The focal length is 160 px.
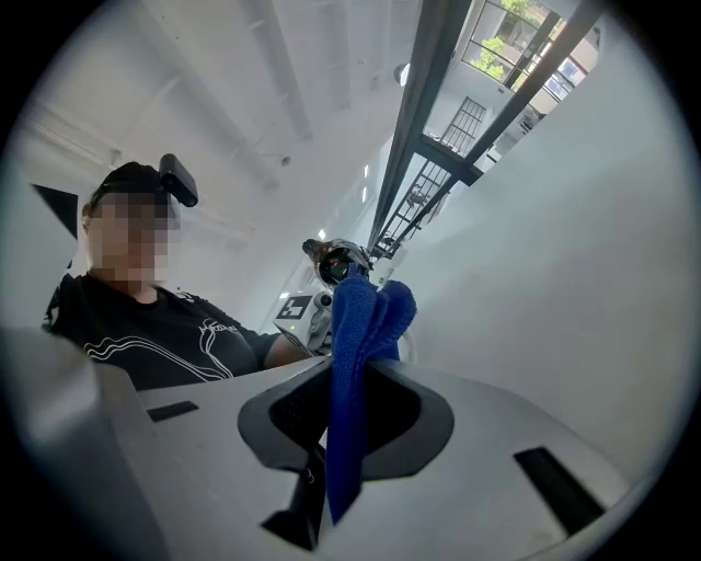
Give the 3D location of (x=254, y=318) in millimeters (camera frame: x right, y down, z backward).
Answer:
(-2570, 1054, -4023)

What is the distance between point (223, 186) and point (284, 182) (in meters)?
1.498

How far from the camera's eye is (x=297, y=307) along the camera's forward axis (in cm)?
25.8

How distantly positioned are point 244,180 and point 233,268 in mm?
2119

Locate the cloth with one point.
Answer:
[357, 351]

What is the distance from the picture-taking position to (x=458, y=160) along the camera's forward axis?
0.390 meters

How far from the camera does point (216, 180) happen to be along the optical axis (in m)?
2.133

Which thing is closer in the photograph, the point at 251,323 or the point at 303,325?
the point at 303,325

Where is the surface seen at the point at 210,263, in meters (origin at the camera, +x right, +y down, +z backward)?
(-2.983, -0.329, -2.922)

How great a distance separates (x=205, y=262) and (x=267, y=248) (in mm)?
1454

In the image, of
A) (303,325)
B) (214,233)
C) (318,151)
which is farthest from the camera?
(318,151)

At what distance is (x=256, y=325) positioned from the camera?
3.998 m

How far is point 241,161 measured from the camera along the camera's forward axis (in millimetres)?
2360

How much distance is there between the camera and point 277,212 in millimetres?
3661

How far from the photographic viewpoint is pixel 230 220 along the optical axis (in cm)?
273.7

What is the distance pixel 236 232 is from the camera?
3.065 meters

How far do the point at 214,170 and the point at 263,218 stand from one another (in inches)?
64.76

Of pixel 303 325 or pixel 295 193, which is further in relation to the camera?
pixel 295 193
